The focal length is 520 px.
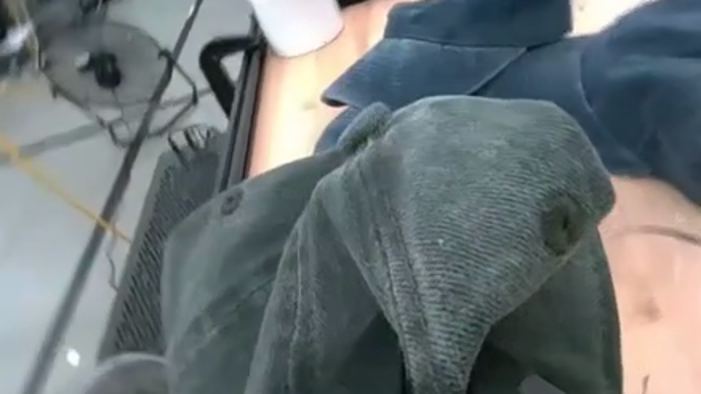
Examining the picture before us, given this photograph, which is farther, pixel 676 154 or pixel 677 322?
pixel 676 154

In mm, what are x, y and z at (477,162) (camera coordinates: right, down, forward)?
(23, -6, 96)

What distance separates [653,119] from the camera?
0.304 m

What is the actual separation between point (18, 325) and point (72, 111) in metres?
1.719

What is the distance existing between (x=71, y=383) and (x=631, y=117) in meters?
1.692

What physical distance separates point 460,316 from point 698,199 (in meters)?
0.285

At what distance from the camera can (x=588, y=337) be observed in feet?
0.362

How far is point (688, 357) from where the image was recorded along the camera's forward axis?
0.240 metres

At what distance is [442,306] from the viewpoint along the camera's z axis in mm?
81

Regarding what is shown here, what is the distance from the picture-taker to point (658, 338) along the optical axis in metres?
0.251

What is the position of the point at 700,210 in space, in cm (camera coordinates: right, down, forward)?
(20.5, 0.8, 29.9)

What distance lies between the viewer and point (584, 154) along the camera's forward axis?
0.099 m

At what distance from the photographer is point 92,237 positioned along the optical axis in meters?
2.077

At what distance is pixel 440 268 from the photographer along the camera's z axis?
85mm

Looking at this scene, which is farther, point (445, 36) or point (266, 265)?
point (445, 36)

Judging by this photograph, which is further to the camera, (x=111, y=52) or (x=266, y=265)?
(x=111, y=52)

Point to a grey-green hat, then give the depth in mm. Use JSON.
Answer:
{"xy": [432, 263], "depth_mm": 86}

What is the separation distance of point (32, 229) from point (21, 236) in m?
0.055
